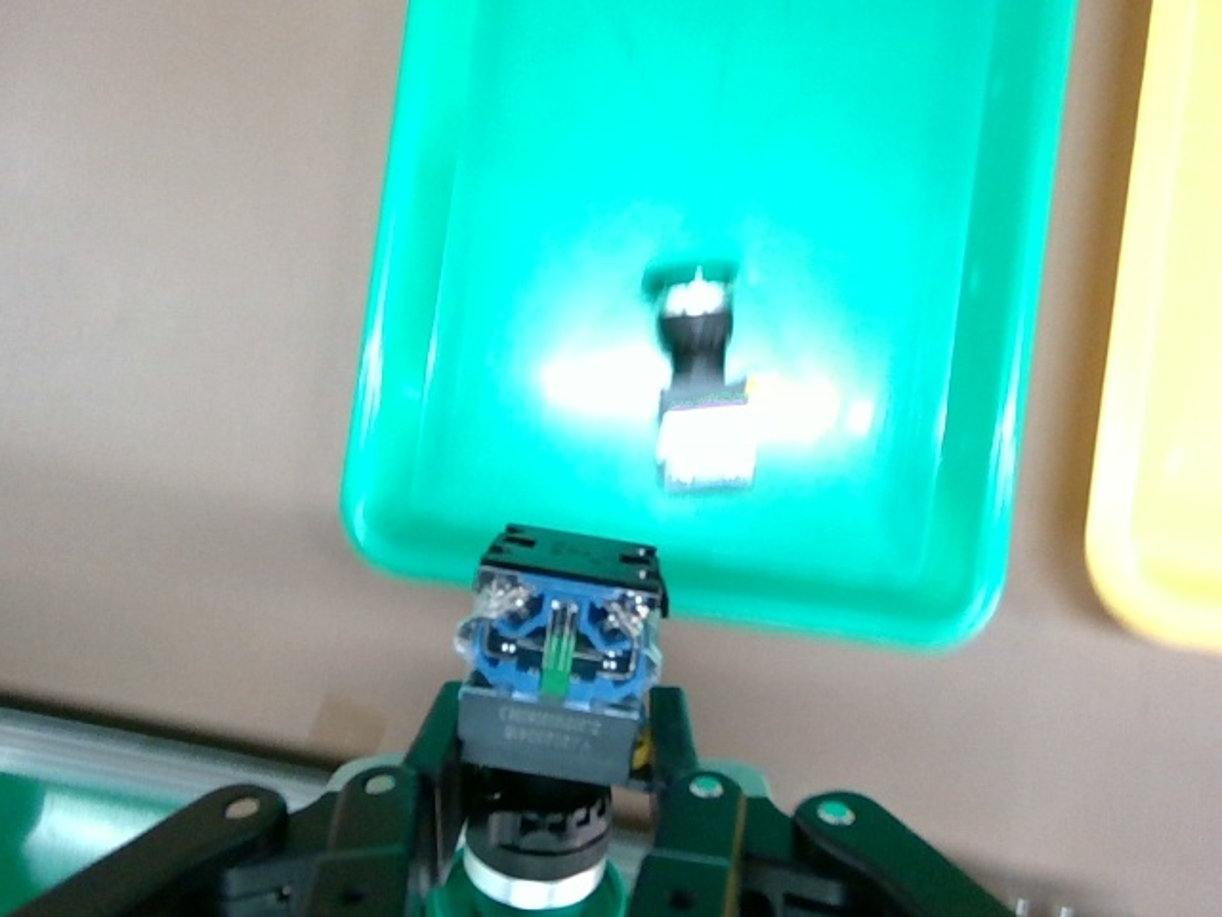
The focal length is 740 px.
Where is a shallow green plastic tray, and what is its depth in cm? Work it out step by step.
Location: (850, 148)
Edges: (376, 246), (1032, 328)
Span in the image = √((1032 - 376)² + (328 - 246)²) = 661 px
True span ≈ 24.9 cm
Depth = focal length · true span / span in the image = 740 · 24.9 / 661 = 27.9 cm
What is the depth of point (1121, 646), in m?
0.29
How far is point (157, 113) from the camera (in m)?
0.32
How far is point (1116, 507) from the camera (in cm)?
26.4
